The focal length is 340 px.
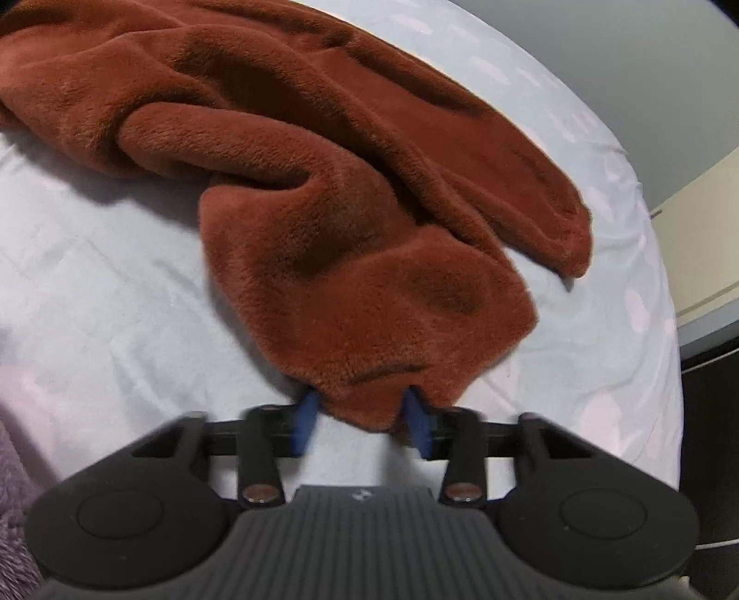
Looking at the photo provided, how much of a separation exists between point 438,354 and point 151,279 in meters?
0.142

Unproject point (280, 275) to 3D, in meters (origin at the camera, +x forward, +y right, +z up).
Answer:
(0.129, -0.032, 0.016)

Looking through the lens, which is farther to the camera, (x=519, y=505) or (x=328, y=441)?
(x=328, y=441)

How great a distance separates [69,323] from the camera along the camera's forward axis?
0.385 feet

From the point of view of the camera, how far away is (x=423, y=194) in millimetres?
175

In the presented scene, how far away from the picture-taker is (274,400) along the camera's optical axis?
5.69 inches

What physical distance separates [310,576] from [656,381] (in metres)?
0.437

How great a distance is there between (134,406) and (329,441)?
88mm

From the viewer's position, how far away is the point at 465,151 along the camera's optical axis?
23.6cm

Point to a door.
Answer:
(702, 259)

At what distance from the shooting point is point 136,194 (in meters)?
0.148

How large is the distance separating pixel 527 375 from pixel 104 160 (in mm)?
279

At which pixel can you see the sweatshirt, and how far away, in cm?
(351, 259), 15.3 cm

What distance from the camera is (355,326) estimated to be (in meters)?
0.147

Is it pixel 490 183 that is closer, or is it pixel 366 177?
pixel 366 177

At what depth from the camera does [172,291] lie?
142 mm

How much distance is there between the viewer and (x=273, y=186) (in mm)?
131

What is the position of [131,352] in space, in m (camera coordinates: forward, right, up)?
(0.127, -0.102, -0.016)
